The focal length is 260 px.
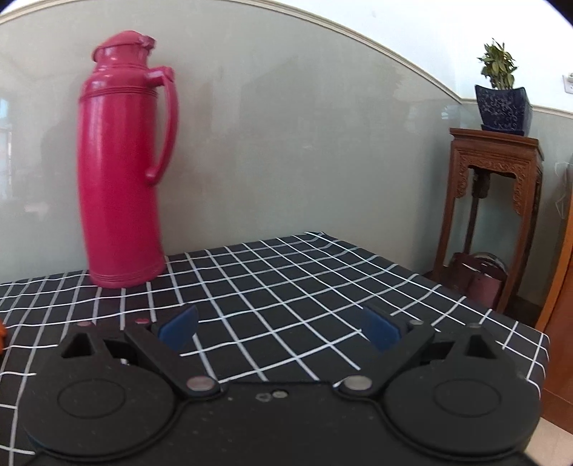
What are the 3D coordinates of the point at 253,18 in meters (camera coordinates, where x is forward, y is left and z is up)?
(0.420, 0.060, 0.487)

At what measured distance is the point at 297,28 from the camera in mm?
473

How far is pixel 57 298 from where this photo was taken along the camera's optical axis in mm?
277

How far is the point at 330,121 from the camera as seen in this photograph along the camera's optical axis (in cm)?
58.8

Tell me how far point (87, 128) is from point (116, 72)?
8.8 centimetres

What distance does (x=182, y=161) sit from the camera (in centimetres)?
45.0

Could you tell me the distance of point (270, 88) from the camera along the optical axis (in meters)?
0.493

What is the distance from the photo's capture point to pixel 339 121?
0.603 m

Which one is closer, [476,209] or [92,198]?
[92,198]

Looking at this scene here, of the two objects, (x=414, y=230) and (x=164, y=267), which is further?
(x=414, y=230)

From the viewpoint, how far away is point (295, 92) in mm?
524

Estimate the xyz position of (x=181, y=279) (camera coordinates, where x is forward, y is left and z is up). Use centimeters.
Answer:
(37.6, 14.9, -5.4)

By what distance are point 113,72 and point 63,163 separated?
19.6 cm

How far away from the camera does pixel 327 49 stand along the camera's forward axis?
1.727 ft

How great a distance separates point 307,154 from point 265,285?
0.346 m

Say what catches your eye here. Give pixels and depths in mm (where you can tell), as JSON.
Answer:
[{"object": "carved wooden stand", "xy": [493, 163], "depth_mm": 580}, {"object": "blue potted plant", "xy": [503, 104]}]

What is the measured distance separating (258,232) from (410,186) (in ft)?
1.876

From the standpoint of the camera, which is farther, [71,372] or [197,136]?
[197,136]
